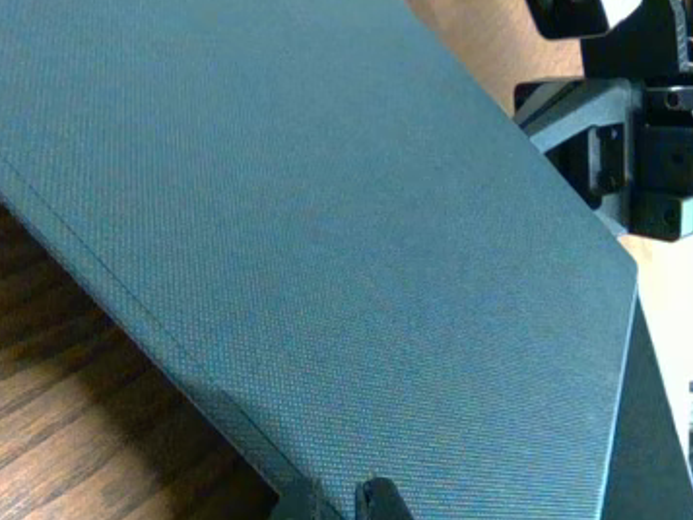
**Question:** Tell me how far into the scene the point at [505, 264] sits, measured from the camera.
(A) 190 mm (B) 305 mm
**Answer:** A

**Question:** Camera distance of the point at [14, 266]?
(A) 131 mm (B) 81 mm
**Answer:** A

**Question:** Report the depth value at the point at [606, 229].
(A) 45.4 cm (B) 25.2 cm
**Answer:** B

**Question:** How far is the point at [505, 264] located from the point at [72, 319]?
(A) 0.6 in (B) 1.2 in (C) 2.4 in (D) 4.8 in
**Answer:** D

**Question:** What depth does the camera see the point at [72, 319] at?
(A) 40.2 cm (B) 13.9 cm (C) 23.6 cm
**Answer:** B

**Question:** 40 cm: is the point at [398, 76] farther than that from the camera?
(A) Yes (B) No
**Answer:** B

